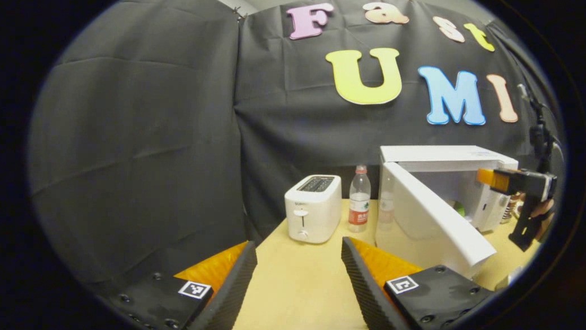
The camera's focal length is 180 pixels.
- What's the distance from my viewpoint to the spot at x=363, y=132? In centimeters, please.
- It's 73 cm away.
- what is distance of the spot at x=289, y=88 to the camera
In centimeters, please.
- 79 cm, roughly.
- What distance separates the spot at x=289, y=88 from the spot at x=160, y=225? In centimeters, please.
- Around 86 cm.
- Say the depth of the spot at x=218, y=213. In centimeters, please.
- Estimated at 73 cm.
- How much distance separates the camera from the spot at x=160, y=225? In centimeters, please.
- About 49 cm from the camera.
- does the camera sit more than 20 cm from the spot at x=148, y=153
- yes
